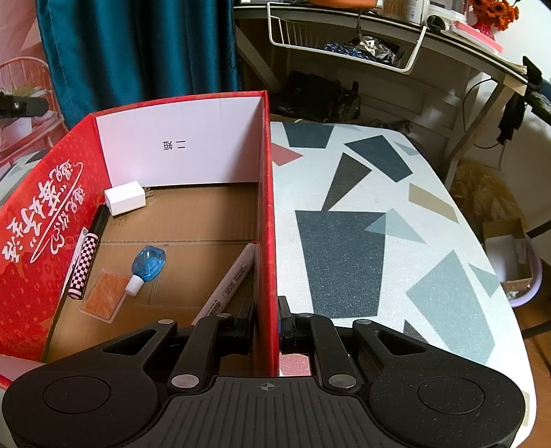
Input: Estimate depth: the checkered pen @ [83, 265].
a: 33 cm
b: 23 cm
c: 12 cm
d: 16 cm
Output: b
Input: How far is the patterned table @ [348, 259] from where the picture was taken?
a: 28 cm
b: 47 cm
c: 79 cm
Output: a
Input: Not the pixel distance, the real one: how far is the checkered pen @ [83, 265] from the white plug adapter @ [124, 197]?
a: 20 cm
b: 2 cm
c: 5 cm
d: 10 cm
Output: d
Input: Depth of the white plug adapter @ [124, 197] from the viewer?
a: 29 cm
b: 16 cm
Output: a
